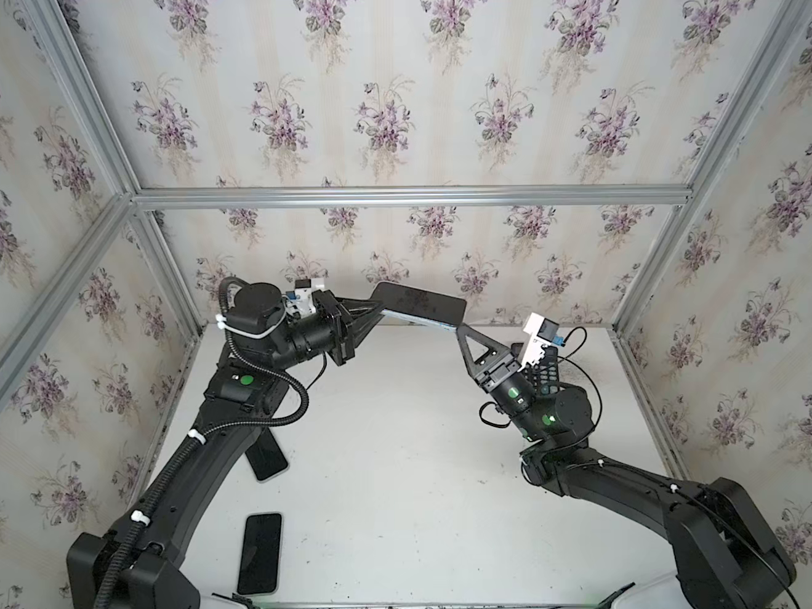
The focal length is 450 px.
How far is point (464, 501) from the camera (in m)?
0.92
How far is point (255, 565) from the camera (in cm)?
81.9
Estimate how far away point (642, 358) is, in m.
1.22
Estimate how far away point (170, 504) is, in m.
0.44
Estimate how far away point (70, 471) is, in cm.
80.0
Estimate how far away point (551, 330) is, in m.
0.67
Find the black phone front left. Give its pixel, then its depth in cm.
(259, 562), 82.0 cm
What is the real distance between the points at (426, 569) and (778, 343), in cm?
75.3
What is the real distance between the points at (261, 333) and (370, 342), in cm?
18.3
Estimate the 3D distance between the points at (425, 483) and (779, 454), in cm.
64.4
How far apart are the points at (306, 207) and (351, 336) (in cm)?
56.6
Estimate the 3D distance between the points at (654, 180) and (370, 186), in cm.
62.4
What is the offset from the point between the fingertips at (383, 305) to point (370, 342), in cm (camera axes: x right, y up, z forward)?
-2.0, -5.6, -1.4
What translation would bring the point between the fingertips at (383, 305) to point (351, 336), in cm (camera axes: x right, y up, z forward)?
-4.5, -5.0, -4.9
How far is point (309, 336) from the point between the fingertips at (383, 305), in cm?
13.3
